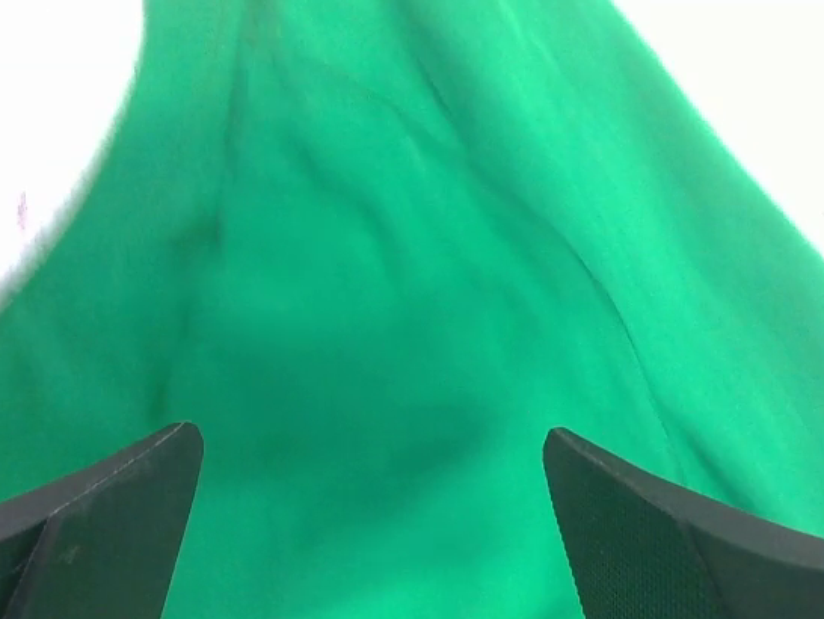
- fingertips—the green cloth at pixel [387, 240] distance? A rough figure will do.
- 6 centimetres
